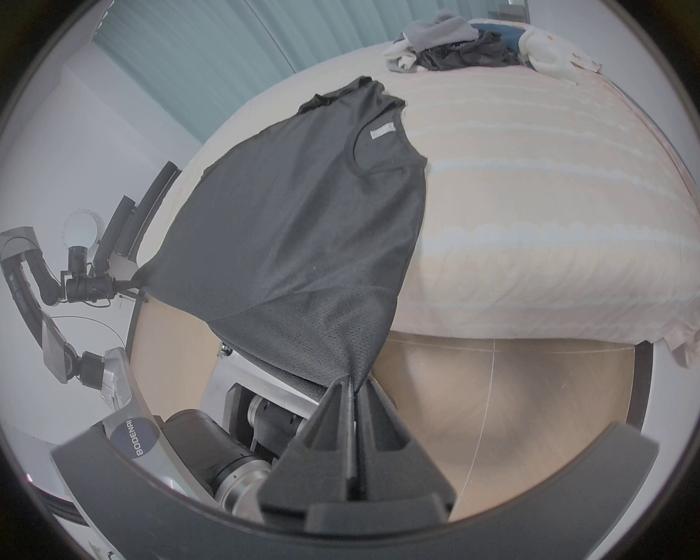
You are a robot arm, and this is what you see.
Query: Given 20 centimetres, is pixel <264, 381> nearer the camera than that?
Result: No
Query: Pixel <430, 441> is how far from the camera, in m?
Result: 0.377 metres
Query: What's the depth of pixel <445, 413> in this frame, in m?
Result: 0.394 metres
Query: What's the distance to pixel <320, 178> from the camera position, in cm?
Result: 19.8 centimetres
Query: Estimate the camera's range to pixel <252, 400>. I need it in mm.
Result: 351 millimetres
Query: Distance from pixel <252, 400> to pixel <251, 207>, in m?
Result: 0.395 metres
